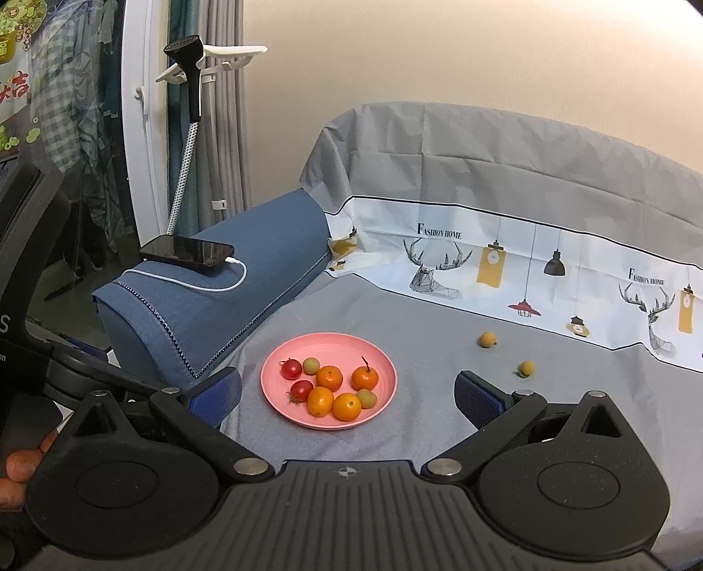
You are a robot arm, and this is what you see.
Operator: how far away is the pink plate located at [281, 395] from the camera in this shot
(Unit: centimetres) Return JSON.
Robot: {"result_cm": 45.0}
Operator: How much distance lies between the pink plate located at [281, 395] and the spot at [485, 316], point to point, in centimetres? Return JSON.
Robot: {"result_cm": 44.3}
Operator: the depth at the spot at [253, 247], in centimetres? Return JSON.
Robot: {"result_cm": 58.0}
Operator: depth from camera for the spot at [103, 130]
(Unit: centimetres) Return JSON.
Robot: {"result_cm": 119.3}
